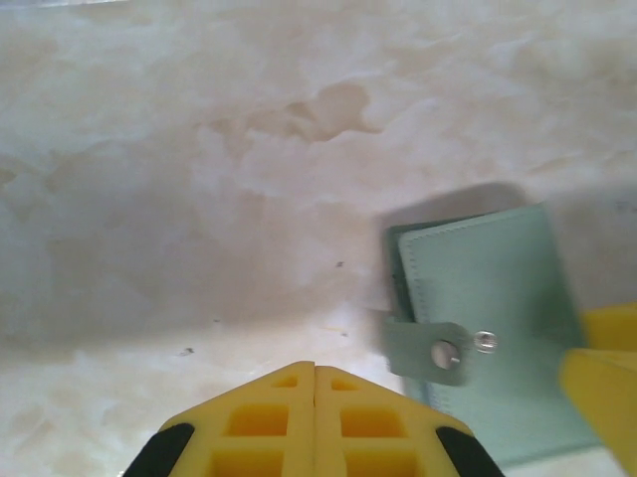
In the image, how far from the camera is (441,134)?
0.191 m

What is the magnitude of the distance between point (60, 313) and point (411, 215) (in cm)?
16.2

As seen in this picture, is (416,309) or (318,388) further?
(416,309)

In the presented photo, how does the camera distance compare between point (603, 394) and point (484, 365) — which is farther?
point (484, 365)

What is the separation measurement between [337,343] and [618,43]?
217 mm

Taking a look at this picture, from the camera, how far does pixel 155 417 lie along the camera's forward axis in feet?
0.547

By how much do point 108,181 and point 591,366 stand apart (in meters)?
0.198

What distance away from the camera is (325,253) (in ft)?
0.592

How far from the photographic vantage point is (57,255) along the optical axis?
166 mm

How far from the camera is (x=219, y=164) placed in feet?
0.582

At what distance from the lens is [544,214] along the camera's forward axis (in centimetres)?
17.2

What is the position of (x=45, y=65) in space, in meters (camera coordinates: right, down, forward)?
(-0.118, -0.078, 0.171)

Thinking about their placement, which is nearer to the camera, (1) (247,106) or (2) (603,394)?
(2) (603,394)

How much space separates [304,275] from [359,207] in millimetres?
41

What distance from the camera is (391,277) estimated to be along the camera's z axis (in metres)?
0.183

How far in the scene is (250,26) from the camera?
183mm

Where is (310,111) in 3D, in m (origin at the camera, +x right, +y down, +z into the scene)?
(-0.001, -0.061, 0.184)
